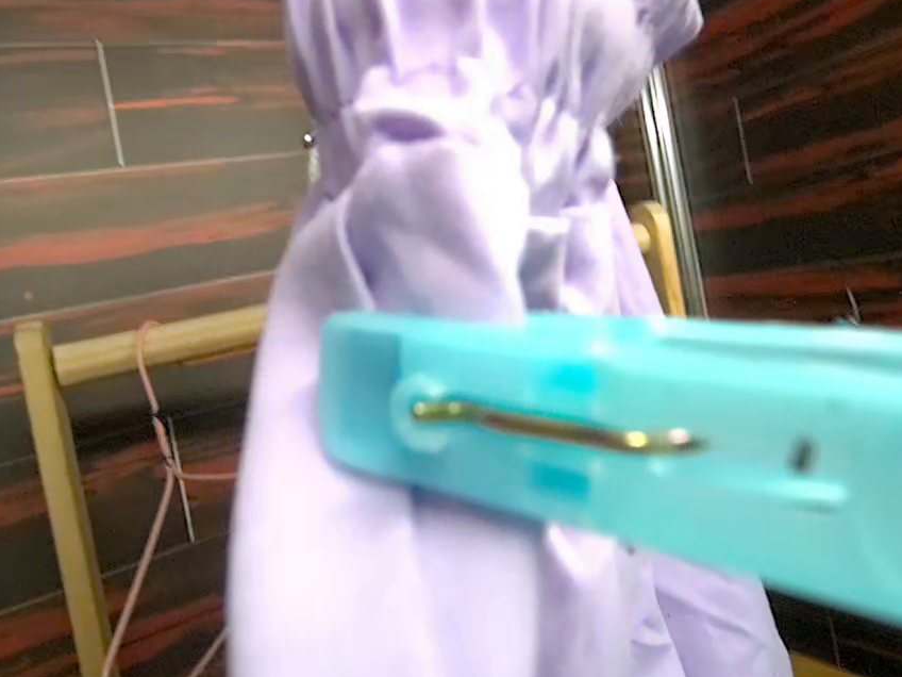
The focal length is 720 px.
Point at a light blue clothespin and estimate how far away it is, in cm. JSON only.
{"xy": [794, 500], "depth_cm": 6.4}
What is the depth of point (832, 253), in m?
0.862
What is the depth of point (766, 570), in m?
0.066
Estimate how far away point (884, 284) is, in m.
0.817
